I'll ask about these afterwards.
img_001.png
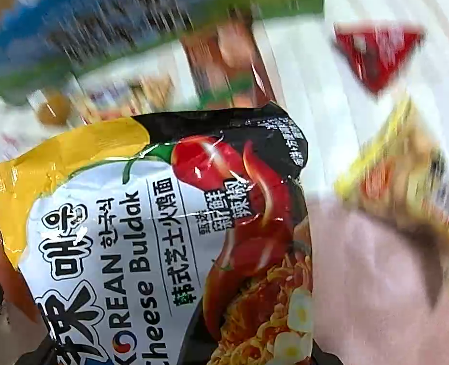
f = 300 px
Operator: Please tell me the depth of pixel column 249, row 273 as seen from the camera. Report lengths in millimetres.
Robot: 70
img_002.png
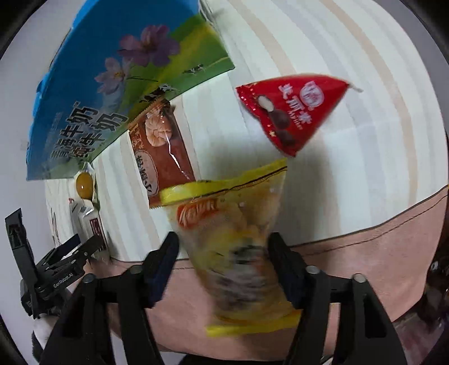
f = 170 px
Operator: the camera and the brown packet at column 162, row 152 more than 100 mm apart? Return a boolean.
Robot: True
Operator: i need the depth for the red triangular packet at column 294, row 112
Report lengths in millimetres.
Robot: 102
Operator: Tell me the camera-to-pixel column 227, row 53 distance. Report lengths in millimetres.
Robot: 108
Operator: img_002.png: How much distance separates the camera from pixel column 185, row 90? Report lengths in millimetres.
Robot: 145
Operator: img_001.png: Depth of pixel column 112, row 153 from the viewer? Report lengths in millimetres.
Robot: 79
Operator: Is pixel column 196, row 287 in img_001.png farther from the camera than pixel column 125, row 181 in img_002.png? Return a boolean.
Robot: False
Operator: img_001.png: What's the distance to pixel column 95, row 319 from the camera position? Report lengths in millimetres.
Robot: 64
